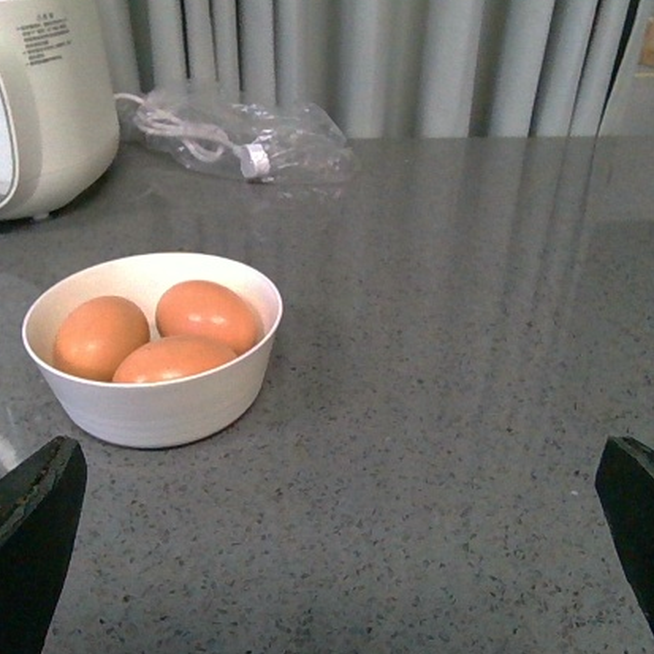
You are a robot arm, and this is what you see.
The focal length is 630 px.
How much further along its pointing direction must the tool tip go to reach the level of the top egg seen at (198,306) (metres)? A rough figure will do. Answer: 0.19
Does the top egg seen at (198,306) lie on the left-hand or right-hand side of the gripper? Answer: left
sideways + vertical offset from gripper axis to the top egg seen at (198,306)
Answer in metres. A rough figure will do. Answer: left: 0.05, then down: 0.08
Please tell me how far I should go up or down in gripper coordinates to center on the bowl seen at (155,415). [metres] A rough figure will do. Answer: down: 0.09
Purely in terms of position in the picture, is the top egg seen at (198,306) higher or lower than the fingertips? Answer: higher
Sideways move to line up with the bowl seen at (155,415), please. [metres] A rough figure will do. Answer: left: 0.06
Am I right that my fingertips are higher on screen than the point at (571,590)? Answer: yes
